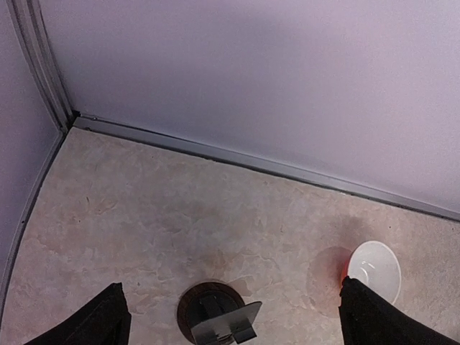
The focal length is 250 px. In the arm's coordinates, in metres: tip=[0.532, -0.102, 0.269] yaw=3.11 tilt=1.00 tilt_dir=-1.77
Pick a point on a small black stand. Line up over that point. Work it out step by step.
Small black stand: at (226, 315)
Spot straight below the gripper: (187, 304)
Error right in the image ≈ 0.022 m
Error up in the image ≈ -0.011 m
Image right, in the arm's axes = (cos(yaw), sin(yaw)) = (cos(3.11), sin(3.11)) = (-1.000, 0.032)
Image up, in the arm's axes = (-sin(yaw), cos(yaw)) = (-0.032, -1.000)
Move = error right * image right + error up * image up = 0.022 * (-1.000, 0.032) + (-0.011) * (-0.032, -1.000) = (-0.022, 0.012) m
Goal = tip + move = (0.532, -0.102) + (-0.022, 0.012) = (0.510, -0.090) m
Length of the move = sqrt((-0.022)^2 + 0.012^2) = 0.025 m
Lined up already (within 0.02 m)? 0.025 >= 0.02, so no
